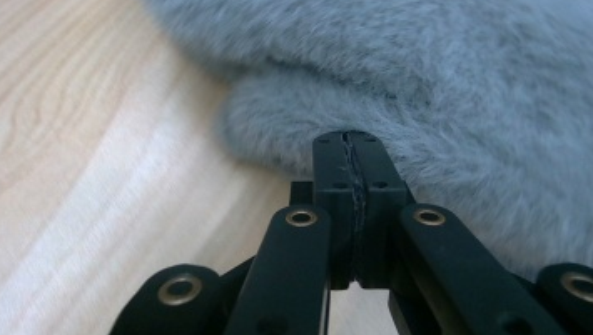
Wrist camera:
How far back from the lens is the spot at pixel <181, 274>?
a. 5.3 inches
b. 2.6 inches
c. 1.3 inches
Answer: b
Who's closer to the camera, the spot at pixel <383, 282> or the spot at pixel <4, 57>?
a. the spot at pixel <383, 282>
b. the spot at pixel <4, 57>
Answer: a
does the spot at pixel <57, 79> sit closer to the lens than the spot at pixel <336, 104> does
a. No
b. Yes
Answer: a
How much distance separates the camera from the spot at pixel <547, 54>?
a. 4.8 inches
b. 7.4 inches
Answer: a
The spot at pixel <162, 24>: less than 2.4 inches from camera?
a. Yes
b. No
Answer: b
how far away is the spot at pixel <162, 24> from the spot at pixel <383, 282>
a. 4.6 inches
b. 15.2 inches
c. 8.3 inches
d. 27.7 inches
Answer: a
